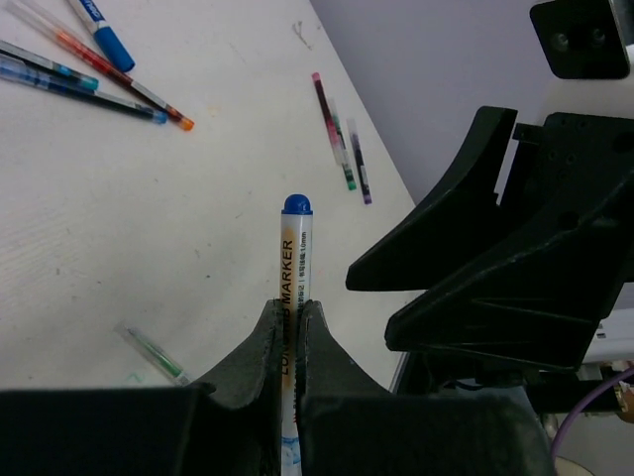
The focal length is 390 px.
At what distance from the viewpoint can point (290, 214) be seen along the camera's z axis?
0.135m

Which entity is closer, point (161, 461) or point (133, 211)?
point (161, 461)

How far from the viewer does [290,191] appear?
43.2 centimetres

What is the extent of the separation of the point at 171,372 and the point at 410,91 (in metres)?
0.592

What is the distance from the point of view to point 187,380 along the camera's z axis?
0.890ft

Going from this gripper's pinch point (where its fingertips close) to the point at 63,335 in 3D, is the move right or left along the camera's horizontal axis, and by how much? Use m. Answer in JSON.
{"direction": "left", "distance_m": 0.143}

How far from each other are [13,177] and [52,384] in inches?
4.85

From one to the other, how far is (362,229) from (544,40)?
1.194 ft

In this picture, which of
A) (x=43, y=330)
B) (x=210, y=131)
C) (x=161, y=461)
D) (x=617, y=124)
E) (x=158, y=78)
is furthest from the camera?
(x=210, y=131)

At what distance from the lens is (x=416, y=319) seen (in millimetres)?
148

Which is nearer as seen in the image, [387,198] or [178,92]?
[178,92]

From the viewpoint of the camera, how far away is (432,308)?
0.485 feet

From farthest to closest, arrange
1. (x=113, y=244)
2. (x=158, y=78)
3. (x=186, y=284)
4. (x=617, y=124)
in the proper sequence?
1. (x=158, y=78)
2. (x=186, y=284)
3. (x=113, y=244)
4. (x=617, y=124)

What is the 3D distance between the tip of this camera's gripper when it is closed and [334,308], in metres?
0.289

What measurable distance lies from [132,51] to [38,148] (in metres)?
0.129

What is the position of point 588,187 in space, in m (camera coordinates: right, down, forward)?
(0.096, -0.019, 0.138)

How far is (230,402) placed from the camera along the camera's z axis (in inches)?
2.43

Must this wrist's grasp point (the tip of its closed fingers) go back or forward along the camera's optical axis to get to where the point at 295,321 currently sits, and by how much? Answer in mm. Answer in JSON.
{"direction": "back", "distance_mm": 32}

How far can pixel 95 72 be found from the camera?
28.8 cm

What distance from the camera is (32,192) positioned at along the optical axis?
23.2 cm

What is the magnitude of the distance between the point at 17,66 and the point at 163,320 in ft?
0.615

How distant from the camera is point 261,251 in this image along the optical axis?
36.9cm

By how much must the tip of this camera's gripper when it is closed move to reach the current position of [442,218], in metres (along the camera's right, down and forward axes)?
(0.069, -0.036, 0.048)

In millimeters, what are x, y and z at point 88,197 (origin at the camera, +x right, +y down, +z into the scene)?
(-158, -29, 258)

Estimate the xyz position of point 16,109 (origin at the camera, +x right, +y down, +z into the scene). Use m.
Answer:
(-0.192, -0.082, 0.239)

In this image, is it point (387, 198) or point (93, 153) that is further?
point (387, 198)

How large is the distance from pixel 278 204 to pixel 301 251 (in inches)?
10.97
